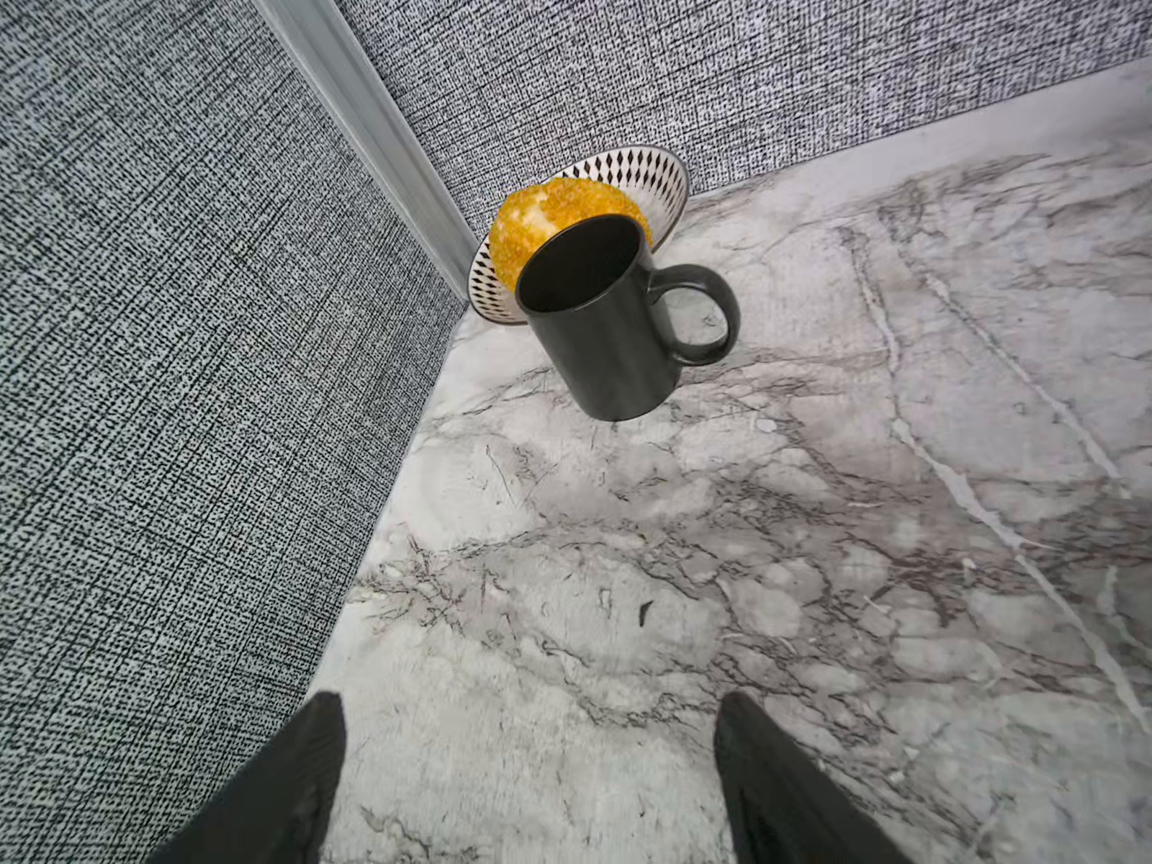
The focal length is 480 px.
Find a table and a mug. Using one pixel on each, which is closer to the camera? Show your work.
Table: pixel (786, 560), depth ≈ 23.4 cm
Mug: pixel (607, 351), depth ≈ 28.4 cm
Depths: 23.4 < 28.4
Closer to the camera: table
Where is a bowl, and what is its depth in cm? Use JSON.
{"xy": [643, 168], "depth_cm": 44.2}
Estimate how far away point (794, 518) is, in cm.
24.2
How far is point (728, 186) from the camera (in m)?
0.412
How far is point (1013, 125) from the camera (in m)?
0.299
